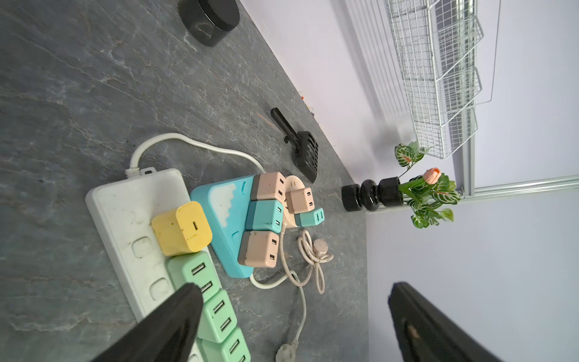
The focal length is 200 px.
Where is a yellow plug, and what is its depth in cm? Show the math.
Location: (181, 229)
Edges: (173, 209), (191, 252)
Span in the image = √((191 - 173)² + (252 - 209)²) = 47 px
Physical span ≈ 3.9 cm
Depth = focal length × physical span / span in the image = 200 × 3.9 / 47 = 16.6 cm
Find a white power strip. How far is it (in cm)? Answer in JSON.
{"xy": [123, 204], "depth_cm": 18.3}
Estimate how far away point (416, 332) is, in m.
0.07
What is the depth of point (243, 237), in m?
0.27
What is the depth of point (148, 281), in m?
0.19
